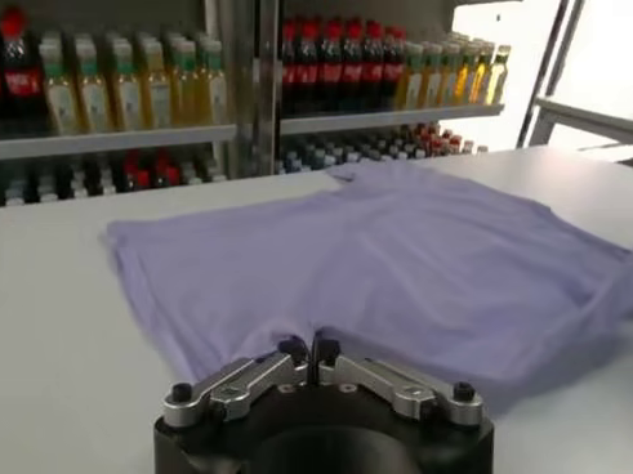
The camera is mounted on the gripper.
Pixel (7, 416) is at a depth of 264 mm.
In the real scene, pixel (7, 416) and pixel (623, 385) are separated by 455 mm, point to point.
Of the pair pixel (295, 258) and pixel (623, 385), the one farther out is pixel (295, 258).
